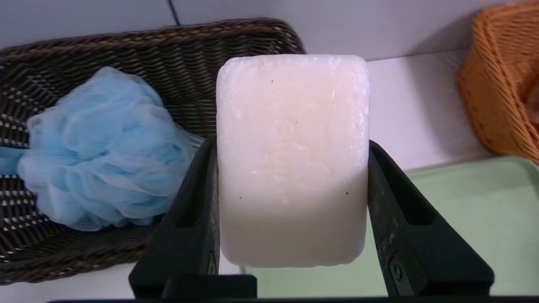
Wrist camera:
Measured along its longest side, the white soap bar is about 8.9 centimetres.
The white soap bar is approximately 6.2 centimetres in width.
In the comparison between the white soap bar and the dark basket, the closer to the camera is the white soap bar.
